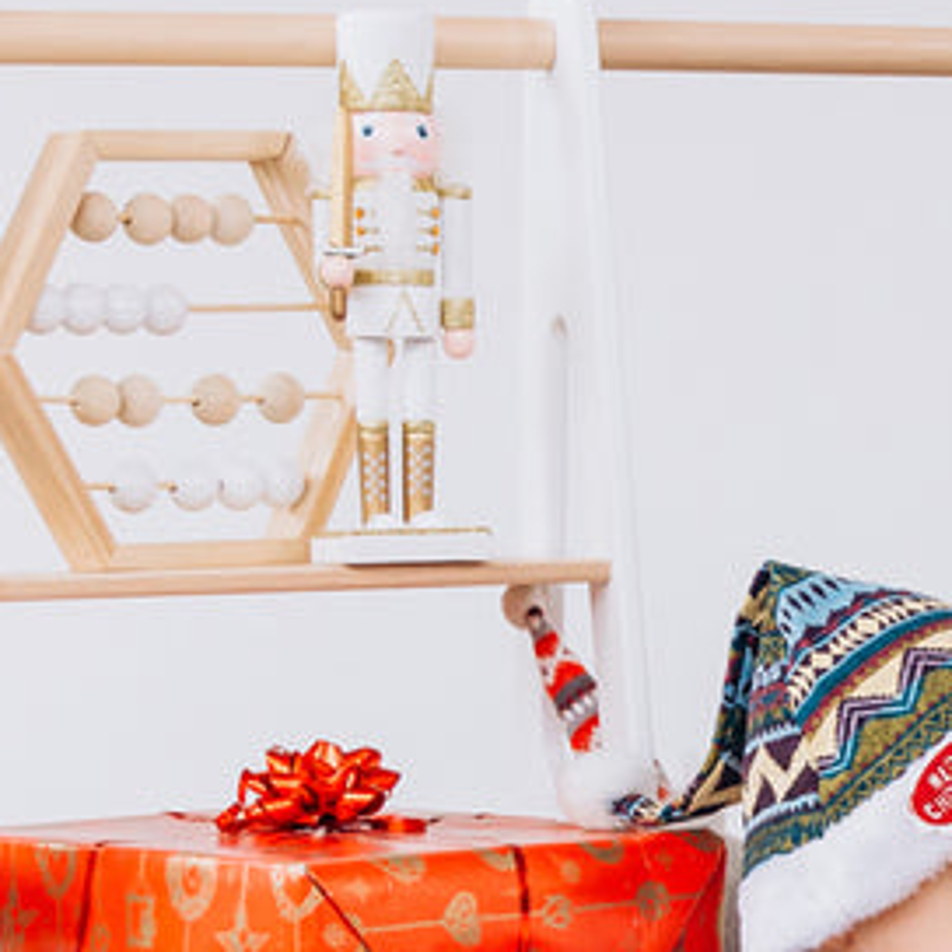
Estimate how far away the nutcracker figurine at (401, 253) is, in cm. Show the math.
Edges: (401, 13), (401, 562)
Physical size ≈ 29.6 cm
Size in the image = 562 − 13 = 549 px
Focal length ≈ 3340 px
Distance = focal length × physical size / size in the image = 3340 × 29.6 / 549 = 180.1 cm
